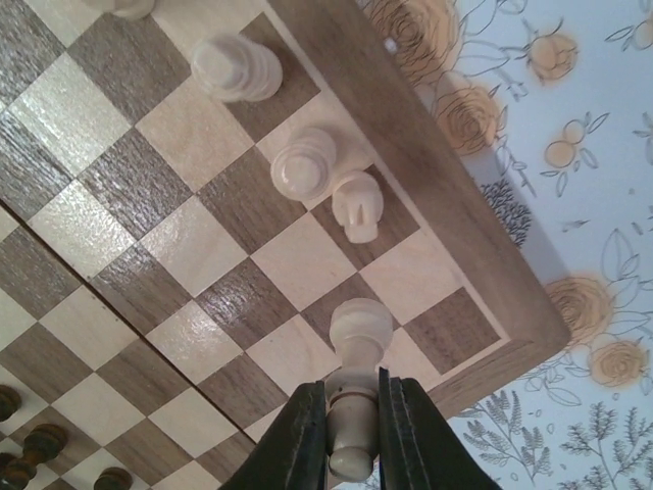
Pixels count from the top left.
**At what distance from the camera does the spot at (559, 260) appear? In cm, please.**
19.4 centimeters.

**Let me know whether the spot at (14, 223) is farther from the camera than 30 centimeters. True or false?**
False.

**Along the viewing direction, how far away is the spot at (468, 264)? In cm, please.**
17.0 centimeters.

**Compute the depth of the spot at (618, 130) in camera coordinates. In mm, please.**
174 millimeters.

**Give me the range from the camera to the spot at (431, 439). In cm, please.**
6.4 centimeters.

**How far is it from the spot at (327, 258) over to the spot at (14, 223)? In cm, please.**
11.8 centimeters.

